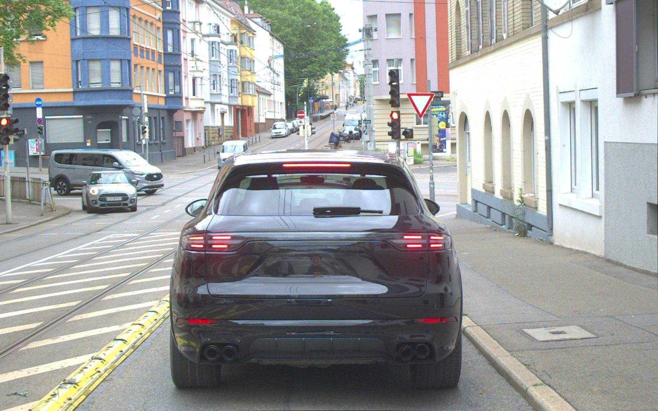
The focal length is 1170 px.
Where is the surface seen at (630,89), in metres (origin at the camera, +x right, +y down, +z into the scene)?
(3.94, -1.44, 15.20)

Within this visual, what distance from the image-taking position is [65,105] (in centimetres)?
7549

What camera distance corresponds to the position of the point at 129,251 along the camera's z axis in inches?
907

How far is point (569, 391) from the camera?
7.73 m

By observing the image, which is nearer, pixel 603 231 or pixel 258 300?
pixel 258 300

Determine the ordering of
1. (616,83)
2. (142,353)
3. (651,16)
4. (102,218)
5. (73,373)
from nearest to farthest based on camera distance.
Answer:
1. (73,373)
2. (142,353)
3. (651,16)
4. (616,83)
5. (102,218)

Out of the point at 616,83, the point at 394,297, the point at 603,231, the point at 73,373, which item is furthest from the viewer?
the point at 603,231

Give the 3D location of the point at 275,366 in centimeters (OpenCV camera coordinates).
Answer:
(-32, 103, 734)

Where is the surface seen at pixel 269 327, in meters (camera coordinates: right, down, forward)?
(-0.35, 0.78, 7.27)

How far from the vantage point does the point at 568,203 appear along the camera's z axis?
66.9 ft

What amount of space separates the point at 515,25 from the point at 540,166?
345 centimetres

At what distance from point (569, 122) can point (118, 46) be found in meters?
57.6

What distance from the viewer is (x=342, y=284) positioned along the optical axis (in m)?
7.27

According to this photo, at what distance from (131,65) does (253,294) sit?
228 ft

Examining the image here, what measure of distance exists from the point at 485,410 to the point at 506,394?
594mm

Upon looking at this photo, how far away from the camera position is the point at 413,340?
7.20 metres

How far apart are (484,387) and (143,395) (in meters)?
2.38

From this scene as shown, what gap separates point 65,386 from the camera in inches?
334

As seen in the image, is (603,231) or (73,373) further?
(603,231)

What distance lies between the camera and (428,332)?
7260 mm

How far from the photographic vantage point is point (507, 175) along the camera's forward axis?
89.0 feet

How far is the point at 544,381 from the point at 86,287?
9.16m

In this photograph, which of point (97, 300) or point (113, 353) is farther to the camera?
point (97, 300)
